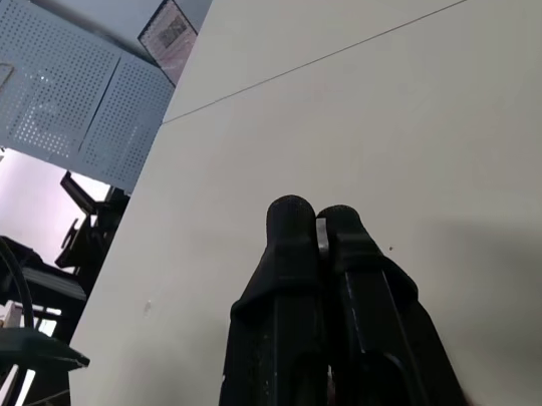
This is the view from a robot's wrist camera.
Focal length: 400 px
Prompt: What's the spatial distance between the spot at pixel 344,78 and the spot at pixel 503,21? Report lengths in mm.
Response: around 94 millimetres

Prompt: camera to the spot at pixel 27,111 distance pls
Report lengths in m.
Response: around 1.288 metres

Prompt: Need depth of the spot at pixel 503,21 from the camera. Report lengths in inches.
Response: around 6.0 inches

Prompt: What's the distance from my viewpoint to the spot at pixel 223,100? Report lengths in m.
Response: around 0.417 metres

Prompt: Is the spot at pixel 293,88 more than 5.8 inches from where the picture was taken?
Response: yes

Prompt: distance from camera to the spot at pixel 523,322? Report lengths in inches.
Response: around 4.3 inches

